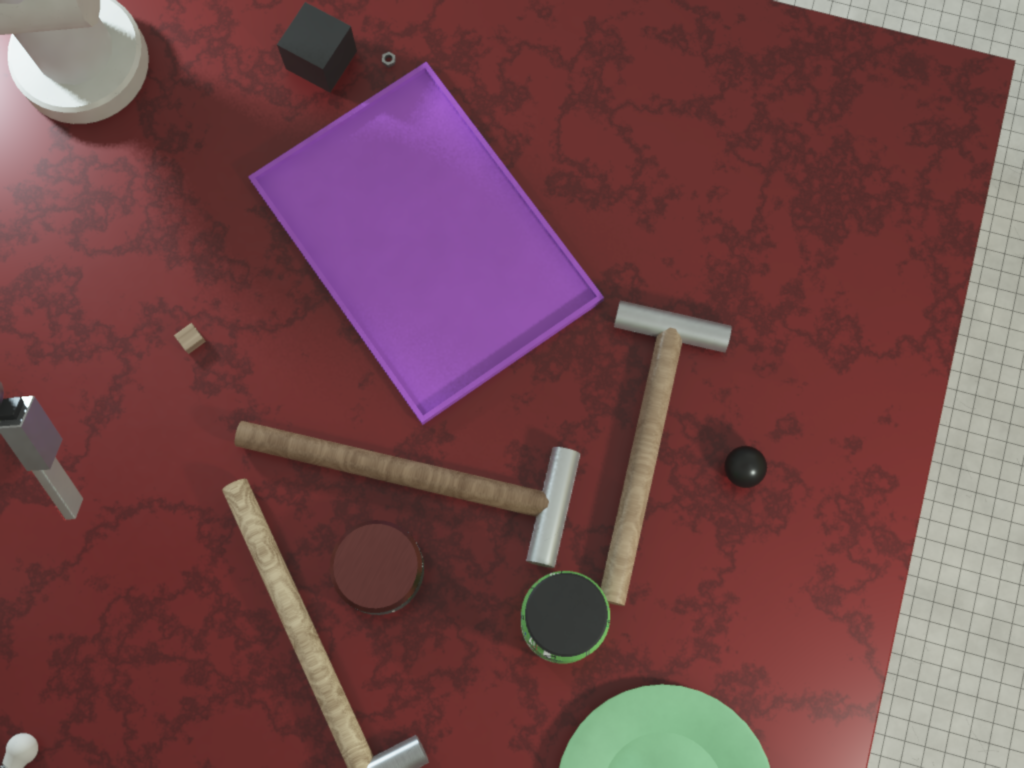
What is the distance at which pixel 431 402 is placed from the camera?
51.06 inches

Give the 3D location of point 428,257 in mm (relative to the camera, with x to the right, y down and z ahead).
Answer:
(-83, -125, 1330)

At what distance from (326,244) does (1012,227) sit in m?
1.166

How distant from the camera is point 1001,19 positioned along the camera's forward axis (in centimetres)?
209.8

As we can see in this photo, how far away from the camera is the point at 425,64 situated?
136.8 cm

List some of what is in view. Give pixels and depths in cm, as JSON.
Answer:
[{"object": "hammer", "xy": [437, 480], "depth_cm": 125.7}, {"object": "tray", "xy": [425, 241], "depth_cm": 133.4}]

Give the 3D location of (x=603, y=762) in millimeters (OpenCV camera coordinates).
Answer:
(83, 343, 1218)

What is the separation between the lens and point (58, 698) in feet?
4.062

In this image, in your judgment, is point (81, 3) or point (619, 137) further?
point (619, 137)

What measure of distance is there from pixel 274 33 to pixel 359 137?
148 mm

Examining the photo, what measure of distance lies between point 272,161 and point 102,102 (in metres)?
0.177

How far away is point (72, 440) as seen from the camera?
1.293 m

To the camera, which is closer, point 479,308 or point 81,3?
point 81,3

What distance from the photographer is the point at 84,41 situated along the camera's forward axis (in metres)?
1.284

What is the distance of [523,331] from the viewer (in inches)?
51.69

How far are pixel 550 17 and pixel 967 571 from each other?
1023 mm

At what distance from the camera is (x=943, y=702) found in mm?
1864

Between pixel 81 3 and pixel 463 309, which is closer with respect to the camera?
pixel 81 3
